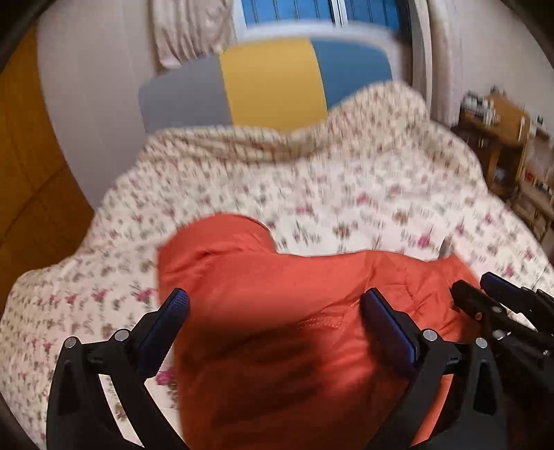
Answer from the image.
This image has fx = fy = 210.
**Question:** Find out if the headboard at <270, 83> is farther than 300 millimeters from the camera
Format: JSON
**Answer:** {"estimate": true}

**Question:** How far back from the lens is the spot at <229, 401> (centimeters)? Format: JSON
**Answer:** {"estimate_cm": 7.3}

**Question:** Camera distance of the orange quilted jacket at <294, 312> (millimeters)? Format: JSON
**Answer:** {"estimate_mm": 104}

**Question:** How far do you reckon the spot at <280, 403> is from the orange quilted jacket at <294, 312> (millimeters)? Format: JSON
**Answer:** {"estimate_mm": 47}

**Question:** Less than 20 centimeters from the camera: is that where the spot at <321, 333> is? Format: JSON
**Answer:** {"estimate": true}

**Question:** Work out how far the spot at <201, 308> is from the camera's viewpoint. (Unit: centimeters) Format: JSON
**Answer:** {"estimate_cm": 10.9}

